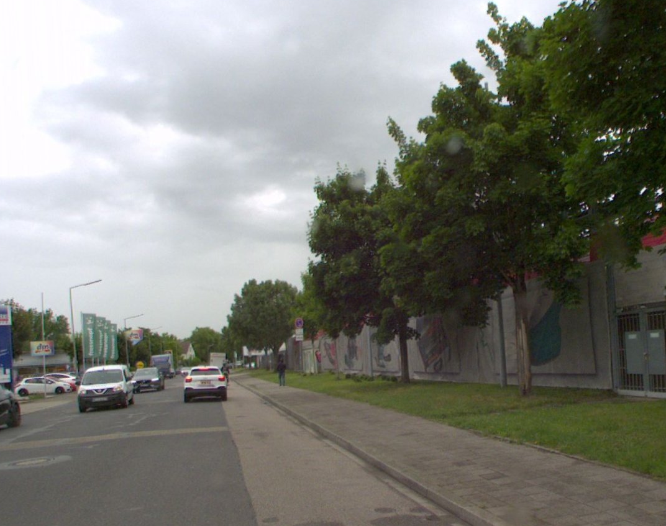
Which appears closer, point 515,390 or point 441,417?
point 441,417

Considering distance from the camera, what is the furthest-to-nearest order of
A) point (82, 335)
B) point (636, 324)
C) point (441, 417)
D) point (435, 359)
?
point (82, 335), point (435, 359), point (636, 324), point (441, 417)

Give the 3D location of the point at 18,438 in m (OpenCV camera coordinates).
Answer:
(-7.72, 4.36, 15.49)

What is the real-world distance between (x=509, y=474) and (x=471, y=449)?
1.83 m

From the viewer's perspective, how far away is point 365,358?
39003 mm

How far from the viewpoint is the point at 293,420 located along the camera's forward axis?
16.7 metres

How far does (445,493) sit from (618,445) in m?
2.82

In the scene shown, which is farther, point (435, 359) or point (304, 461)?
point (435, 359)

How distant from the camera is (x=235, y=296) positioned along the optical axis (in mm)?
68330

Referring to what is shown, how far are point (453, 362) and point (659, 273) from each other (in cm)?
1256

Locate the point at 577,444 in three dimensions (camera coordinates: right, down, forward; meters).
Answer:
(3.34, 2.41, 7.62)

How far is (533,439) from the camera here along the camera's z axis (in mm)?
8505

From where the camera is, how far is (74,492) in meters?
7.75

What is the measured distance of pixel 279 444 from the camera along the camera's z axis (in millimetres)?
11315

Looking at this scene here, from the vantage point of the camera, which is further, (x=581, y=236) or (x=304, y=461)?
(x=581, y=236)

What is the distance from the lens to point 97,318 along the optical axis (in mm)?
60654

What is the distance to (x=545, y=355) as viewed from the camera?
17504 millimetres

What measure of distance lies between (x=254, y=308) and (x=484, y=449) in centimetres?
5800

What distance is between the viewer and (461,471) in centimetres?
715

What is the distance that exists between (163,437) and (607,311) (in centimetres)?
1108

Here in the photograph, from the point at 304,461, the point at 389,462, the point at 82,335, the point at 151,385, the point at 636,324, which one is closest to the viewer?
the point at 389,462

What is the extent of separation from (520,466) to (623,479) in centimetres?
150

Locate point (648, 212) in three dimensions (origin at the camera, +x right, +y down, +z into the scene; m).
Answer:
(4.70, -0.75, 8.69)
